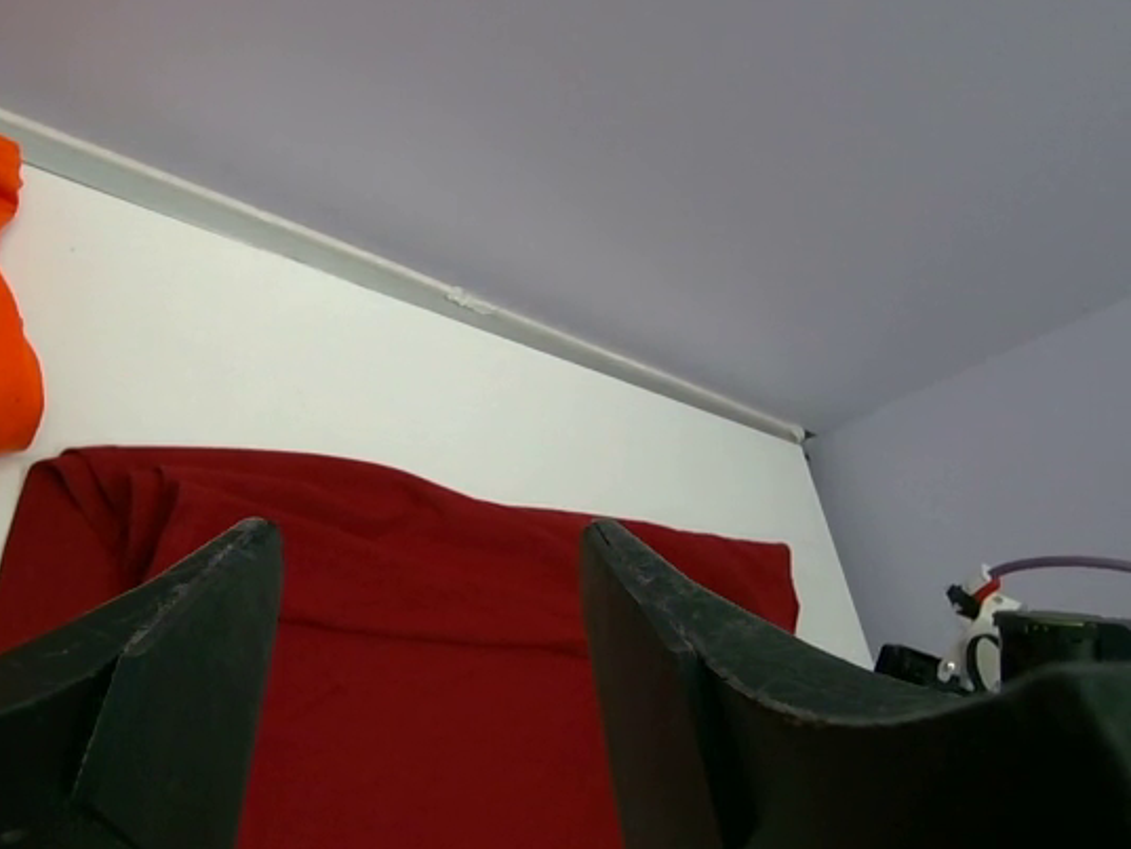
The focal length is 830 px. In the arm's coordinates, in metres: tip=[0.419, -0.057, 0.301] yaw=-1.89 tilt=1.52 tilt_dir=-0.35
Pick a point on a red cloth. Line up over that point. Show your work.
Red cloth: pixel (430, 786)
Where the gripper would land: (29, 801)
Gap right in the image ≈ 0.199 m
Gap up in the image ≈ 0.033 m
Image right, in the arm's axes = (cos(yaw), sin(yaw)) = (cos(-1.89), sin(-1.89)) = (-0.314, -0.949)
Image up, in the arm's axes = (-sin(yaw), cos(yaw)) = (0.949, -0.314)
Move = gap right × image right + gap up × image up = 0.199 × (-0.314, -0.949) + 0.033 × (0.949, -0.314) = (-0.031, -0.199) m
New position = tip + move = (0.419, -0.057) + (-0.031, -0.199) = (0.388, -0.256) m
Length of the move = √((-0.031)² + (-0.199)²) = 0.201 m
Lined up to begin with (within 0.02 m)? 0.201 ≥ 0.02, so no
